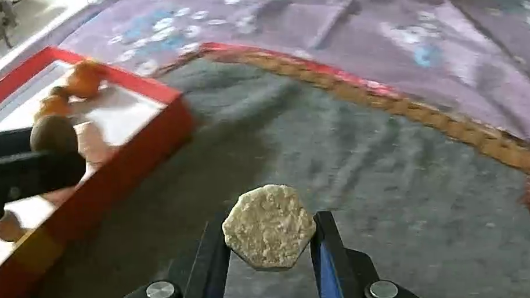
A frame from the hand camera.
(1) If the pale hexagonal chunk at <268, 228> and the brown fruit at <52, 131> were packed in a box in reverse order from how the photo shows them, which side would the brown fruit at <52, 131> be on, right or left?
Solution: right
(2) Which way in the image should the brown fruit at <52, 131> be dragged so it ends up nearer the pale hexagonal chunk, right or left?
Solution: right
